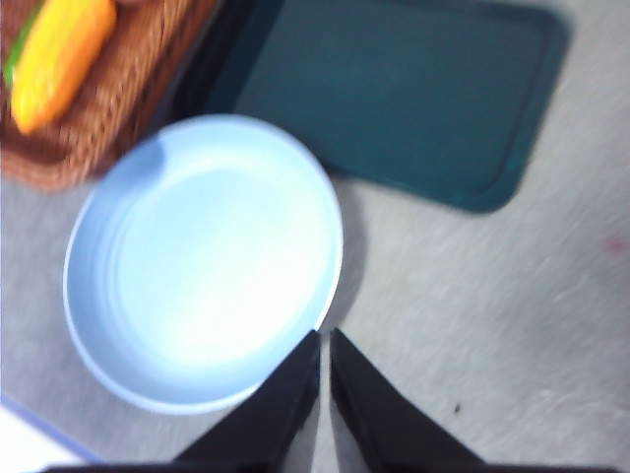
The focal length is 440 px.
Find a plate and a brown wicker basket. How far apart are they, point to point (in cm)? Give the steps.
Plate: pixel (202, 268), depth ≈ 32.2 cm
Brown wicker basket: pixel (132, 73), depth ≈ 30.1 cm
Gap across the image ≈ 13.9 cm
Depth gap = 32.2 - 30.1 = 2.1 cm
Distance = sqrt(gap across the image^2 + depth gap^2) = sqrt(13.9^2 + 2.1^2) = 14.1 cm
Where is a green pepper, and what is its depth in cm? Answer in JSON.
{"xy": [16, 49], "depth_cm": 37.2}
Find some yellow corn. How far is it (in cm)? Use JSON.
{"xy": [71, 30], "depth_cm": 36.0}
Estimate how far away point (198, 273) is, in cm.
32.1
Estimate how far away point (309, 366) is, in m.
0.10
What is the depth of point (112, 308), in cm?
32.9
